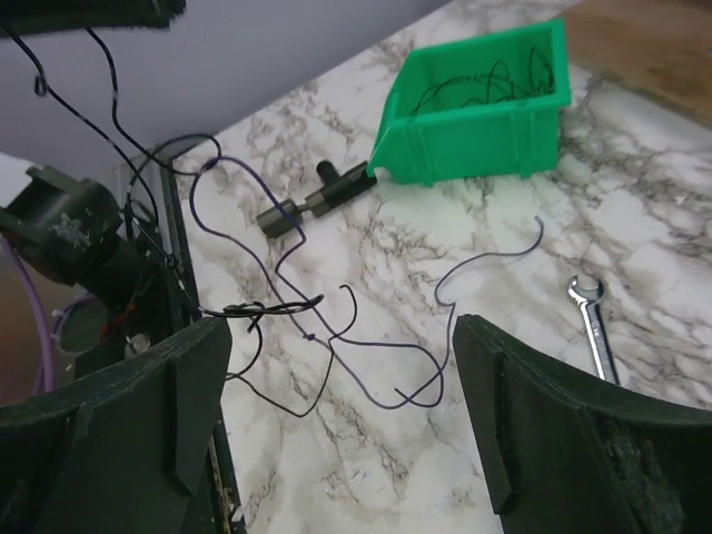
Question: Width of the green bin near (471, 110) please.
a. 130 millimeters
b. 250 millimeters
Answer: a.

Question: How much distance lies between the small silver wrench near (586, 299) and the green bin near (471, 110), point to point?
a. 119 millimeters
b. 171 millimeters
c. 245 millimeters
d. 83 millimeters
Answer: b.

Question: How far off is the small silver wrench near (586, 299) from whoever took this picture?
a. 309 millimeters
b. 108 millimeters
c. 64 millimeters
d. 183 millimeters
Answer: a.

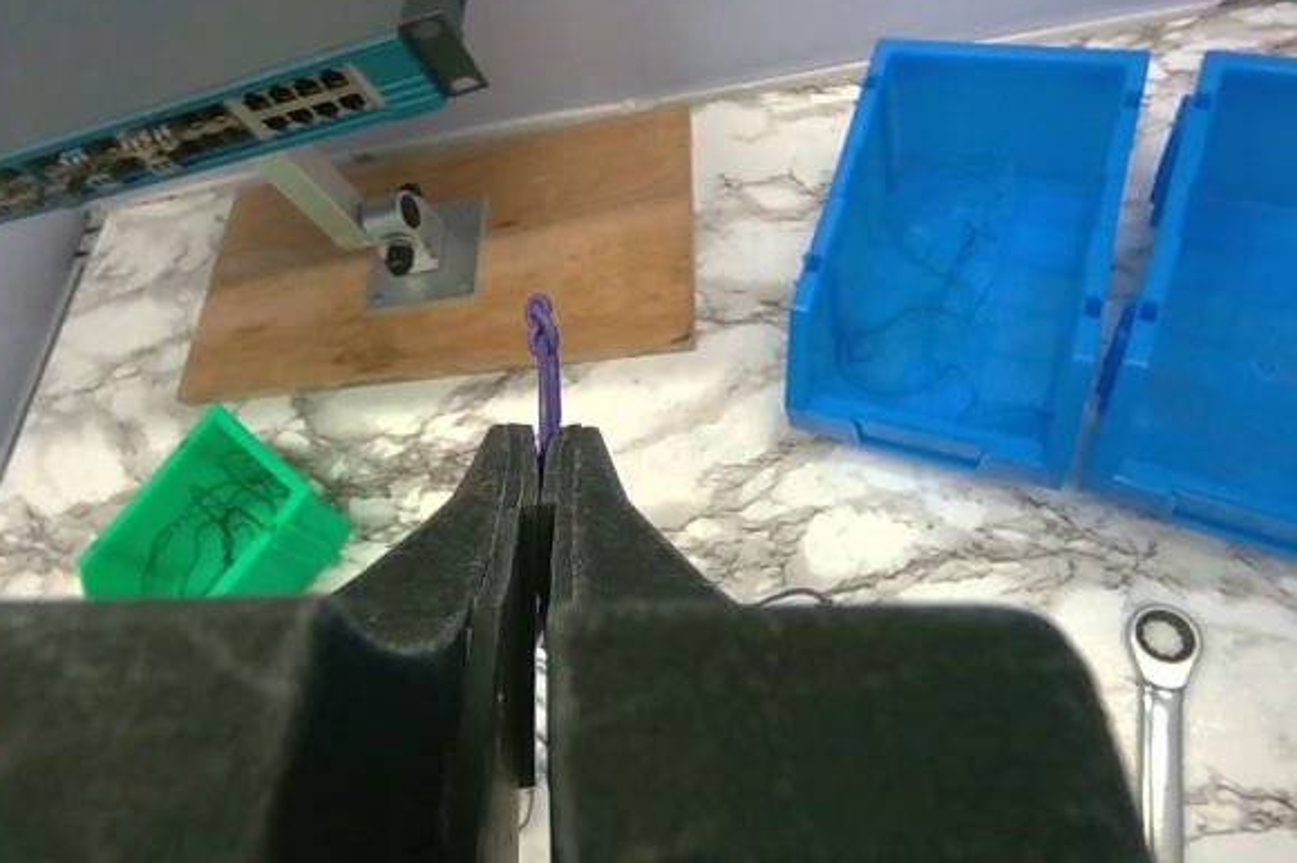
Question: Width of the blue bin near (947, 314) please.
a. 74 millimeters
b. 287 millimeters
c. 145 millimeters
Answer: c.

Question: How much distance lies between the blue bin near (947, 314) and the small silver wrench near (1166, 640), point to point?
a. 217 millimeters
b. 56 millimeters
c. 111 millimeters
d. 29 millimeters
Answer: a.

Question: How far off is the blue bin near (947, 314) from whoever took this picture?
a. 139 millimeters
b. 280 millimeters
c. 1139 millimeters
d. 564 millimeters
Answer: d.

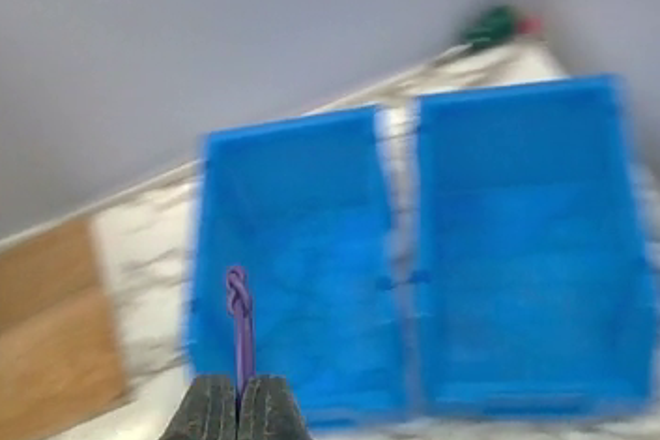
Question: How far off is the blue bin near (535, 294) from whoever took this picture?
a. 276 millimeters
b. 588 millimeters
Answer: b.

